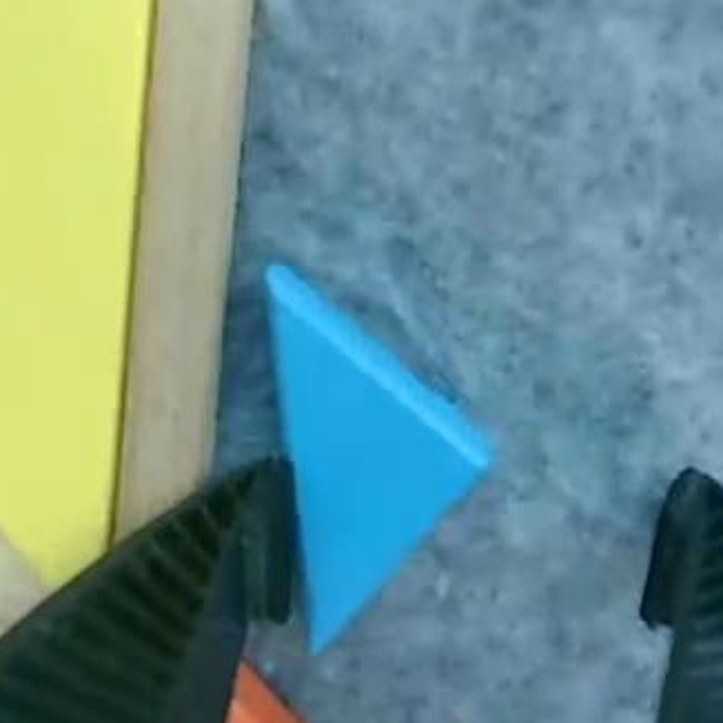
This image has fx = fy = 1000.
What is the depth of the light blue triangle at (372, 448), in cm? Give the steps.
True span: about 2.2 cm
Edge pixels: (292, 459), (479, 434)
Span in pixels = sqrt((479 - 292)^2 + (459 - 434)^2) = 189 px
Distance from the camera = focal length * true span / span in pixels = 1000 * 2.2 / 189 = 11.6 cm
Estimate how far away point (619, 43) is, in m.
0.116
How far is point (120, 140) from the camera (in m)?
0.113
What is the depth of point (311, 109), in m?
0.120
